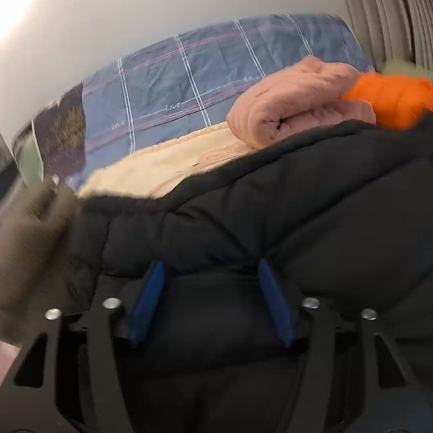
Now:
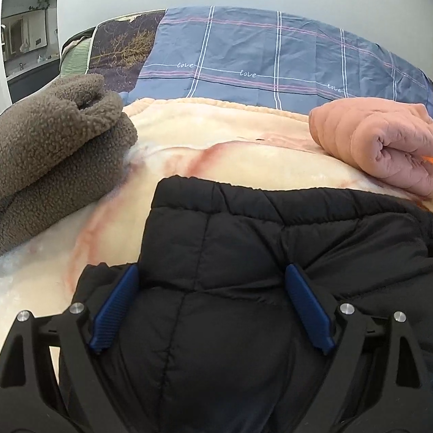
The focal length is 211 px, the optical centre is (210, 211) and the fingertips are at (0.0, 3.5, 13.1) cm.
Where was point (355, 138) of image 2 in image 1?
[249, 130]
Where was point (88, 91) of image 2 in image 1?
[41, 195]
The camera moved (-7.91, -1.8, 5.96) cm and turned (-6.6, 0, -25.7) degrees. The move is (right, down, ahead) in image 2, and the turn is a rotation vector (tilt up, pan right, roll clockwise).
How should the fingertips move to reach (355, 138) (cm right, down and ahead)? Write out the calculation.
In image 1: (249, 130)
Lens distortion: too large to triangulate
Depth by eye ≈ 21.1 cm
Right of the camera ≈ 18.7 cm
Down from the camera ≈ -9.3 cm
From the fingertips = (right, down, depth) − fingertips = (18.7, -9.3, 21.1) − (0.0, 3.5, 13.1) = (18.7, -12.8, 8.0) cm
If I closed now, would that point be between the fingertips? no
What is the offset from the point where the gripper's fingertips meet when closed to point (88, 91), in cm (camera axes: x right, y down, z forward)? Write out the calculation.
In image 1: (41, 195)
Lens distortion: too large to triangulate
Depth by eye ≈ 20.5 cm
Right of the camera ≈ -15.6 cm
Down from the camera ≈ -15.4 cm
From the fingertips = (right, down, depth) − fingertips = (-15.6, -15.4, 20.5) − (0.0, 3.5, 13.1) = (-15.6, -18.9, 7.4) cm
If I closed now, would that point be between the fingertips? no
